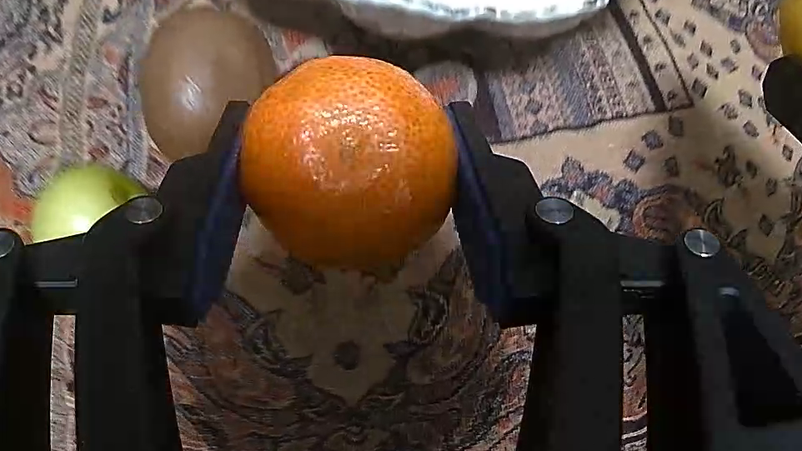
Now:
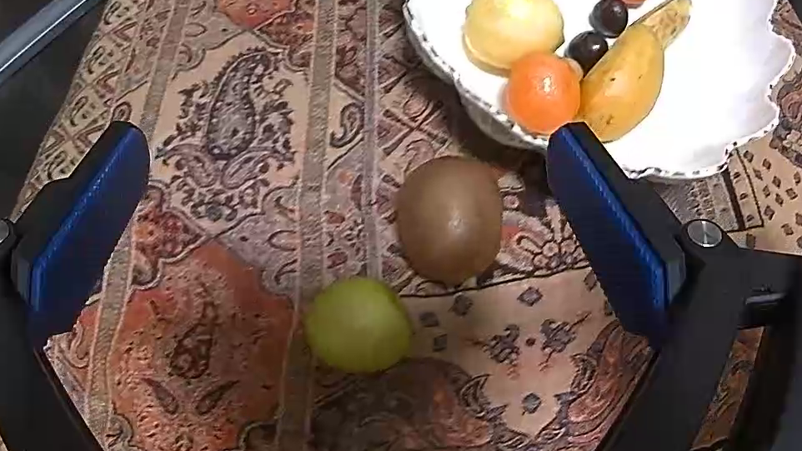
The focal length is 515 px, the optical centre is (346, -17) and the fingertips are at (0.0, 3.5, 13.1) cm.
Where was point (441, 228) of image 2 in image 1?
[165, 93]
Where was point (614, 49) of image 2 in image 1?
out of view
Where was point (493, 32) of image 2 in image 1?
out of view
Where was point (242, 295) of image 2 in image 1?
[0, 199]
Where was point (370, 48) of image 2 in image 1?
out of view
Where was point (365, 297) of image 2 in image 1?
[79, 184]
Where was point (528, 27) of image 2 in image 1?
out of view
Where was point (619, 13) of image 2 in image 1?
out of view
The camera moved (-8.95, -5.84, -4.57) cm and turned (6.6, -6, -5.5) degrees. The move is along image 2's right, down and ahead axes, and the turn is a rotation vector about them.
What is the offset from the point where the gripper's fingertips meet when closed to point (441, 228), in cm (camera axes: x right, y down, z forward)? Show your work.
In image 1: (165, 93)
Lens distortion: too large to triangulate
Depth ≈ 20.9 cm
Right of the camera ≈ 4.2 cm
Down from the camera ≈ 11.0 cm
Offset = (right, down, depth) − fingertips = (4.2, 11.0, 20.9) − (0.0, 3.5, 13.1) = (4.2, 7.5, 7.8) cm
Between the fingers? no
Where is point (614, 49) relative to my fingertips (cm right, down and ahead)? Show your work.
In image 1: out of view, so can't triangulate
Depth ≈ 27.5 cm
Right of the camera ≈ 15.9 cm
Down from the camera ≈ 4.0 cm
Offset = (right, down, depth) − fingertips = (15.9, 4.0, 27.5) − (0.0, 3.5, 13.1) = (15.9, 0.5, 14.4) cm
Between the fingers? no
